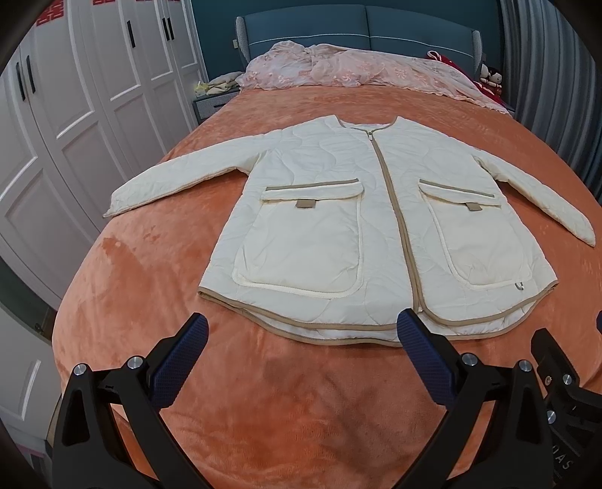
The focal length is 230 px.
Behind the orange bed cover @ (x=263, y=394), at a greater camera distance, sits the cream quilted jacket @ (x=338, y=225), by 11.0 centimetres.
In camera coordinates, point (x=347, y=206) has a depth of 32.4 centimetres.
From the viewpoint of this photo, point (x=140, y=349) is 21.9 centimetres away.
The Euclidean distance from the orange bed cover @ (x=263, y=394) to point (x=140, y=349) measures 17.0 centimetres.
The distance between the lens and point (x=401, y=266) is 24.7 centimetres.
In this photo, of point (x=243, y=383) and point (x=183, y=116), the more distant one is point (x=183, y=116).
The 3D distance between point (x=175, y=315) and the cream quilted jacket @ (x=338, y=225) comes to 24.4 centimetres.
